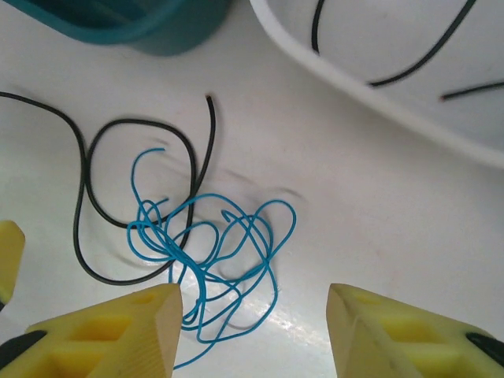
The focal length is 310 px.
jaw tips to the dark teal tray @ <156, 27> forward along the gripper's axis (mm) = 75
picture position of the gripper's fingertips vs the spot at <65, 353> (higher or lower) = higher
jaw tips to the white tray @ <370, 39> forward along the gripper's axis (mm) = 117
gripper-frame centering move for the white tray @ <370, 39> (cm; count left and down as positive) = (-6.2, -7.0)
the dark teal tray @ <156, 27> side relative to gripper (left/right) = left
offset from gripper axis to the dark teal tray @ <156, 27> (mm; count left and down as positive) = (41, -75)
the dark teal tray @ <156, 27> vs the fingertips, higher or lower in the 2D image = higher
